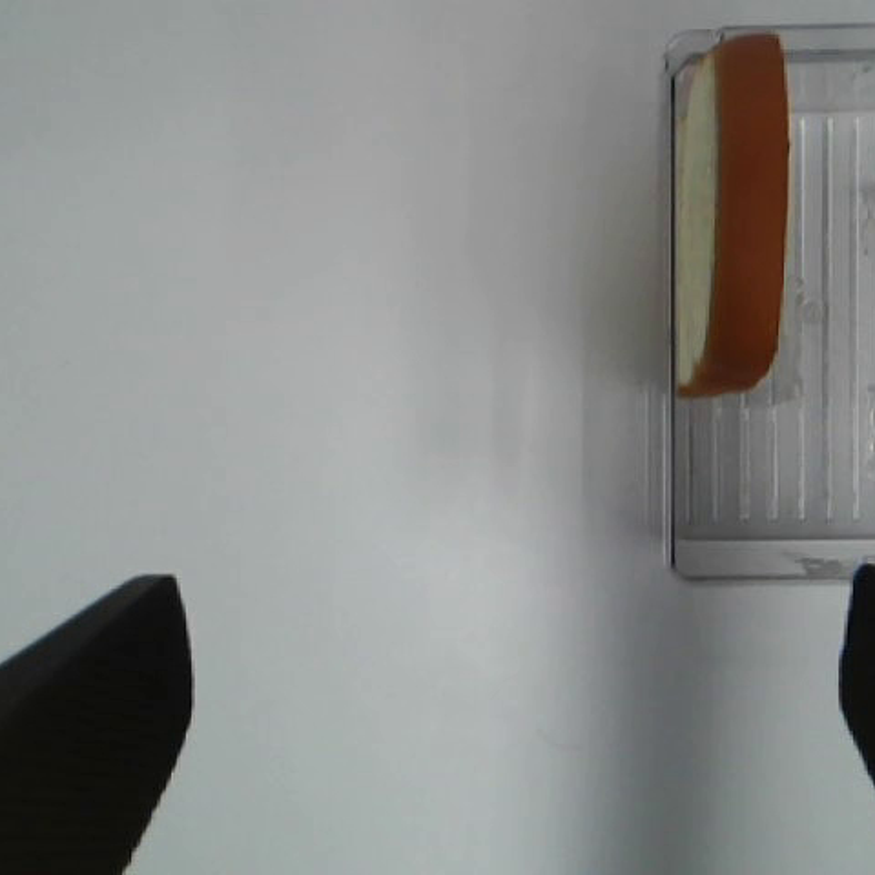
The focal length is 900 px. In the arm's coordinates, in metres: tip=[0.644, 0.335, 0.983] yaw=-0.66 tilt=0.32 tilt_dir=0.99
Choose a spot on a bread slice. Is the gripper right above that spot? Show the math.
Bread slice: at (730, 177)
Going straight down, the gripper lands at: (517, 447)
Gap right in the picture ≈ 0.057 m
Gap up in the picture ≈ 0.088 m
Picture right, in the arm's axes = (cos(yaw), sin(yaw)) = (cos(-0.66), sin(-0.66)) = (0.790, -0.613)
Picture up, in the arm's axes = (-sin(yaw), cos(yaw)) = (0.613, 0.790)
Move = gap right × picture right + gap up × picture up = 0.057 × (0.790, -0.613) + 0.088 × (0.613, 0.790) = (0.099, 0.035) m
New position = tip + move = (0.644, 0.335) + (0.099, 0.035) = (0.743, 0.370) m
Length of the move = √(0.099² + 0.035²) = 0.105 m
Lined up (within 0.02 m)? 0.105 ≥ 0.02, so no
